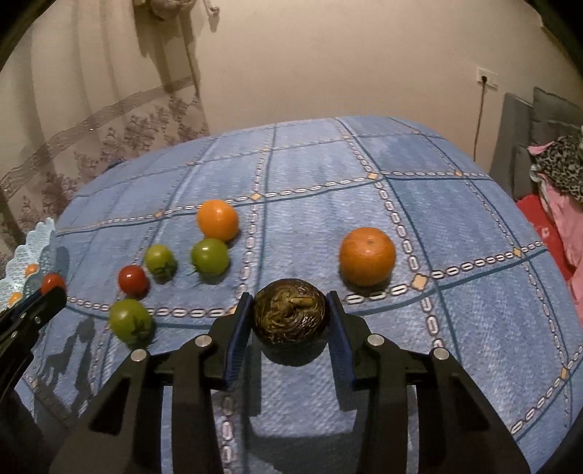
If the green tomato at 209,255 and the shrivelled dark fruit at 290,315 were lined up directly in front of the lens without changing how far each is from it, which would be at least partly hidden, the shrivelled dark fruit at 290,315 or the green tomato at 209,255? the green tomato
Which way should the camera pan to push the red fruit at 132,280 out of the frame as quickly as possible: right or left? right
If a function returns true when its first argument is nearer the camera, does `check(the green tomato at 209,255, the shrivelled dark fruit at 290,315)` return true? no
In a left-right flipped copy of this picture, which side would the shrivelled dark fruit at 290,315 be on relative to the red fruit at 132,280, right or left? left
